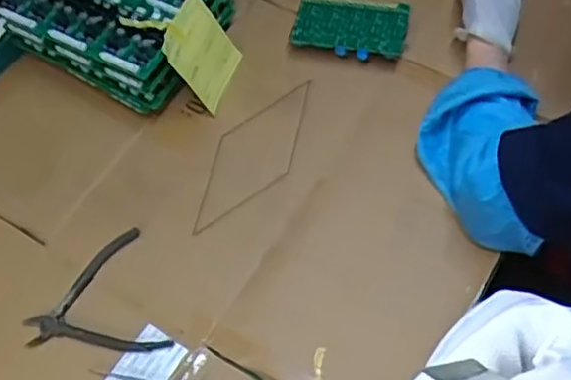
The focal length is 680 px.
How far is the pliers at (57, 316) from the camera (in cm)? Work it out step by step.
Edge pixels: (26, 345), (173, 345)
True size across the line of sight ≈ 14.5 cm
Size in the image = 173 - 26 = 147 px
Depth = focal length · true size / size in the image = 680 · 14.5 / 147 = 67.1 cm
